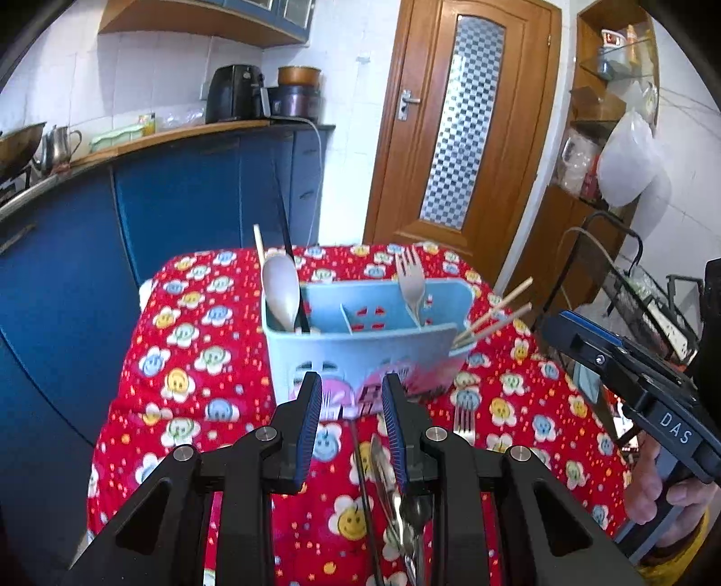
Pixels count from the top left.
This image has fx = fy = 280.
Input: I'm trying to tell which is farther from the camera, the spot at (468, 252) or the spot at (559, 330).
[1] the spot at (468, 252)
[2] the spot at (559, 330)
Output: [1] the spot at (468, 252)
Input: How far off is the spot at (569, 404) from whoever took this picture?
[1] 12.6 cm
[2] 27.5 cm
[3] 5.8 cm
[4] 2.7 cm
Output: [2] 27.5 cm
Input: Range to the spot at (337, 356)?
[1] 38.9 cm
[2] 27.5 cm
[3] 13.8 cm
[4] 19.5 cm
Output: [4] 19.5 cm
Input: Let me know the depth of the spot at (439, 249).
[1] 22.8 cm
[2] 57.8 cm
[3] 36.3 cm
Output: [2] 57.8 cm
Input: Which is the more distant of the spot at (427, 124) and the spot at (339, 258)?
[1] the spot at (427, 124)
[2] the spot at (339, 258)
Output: [1] the spot at (427, 124)
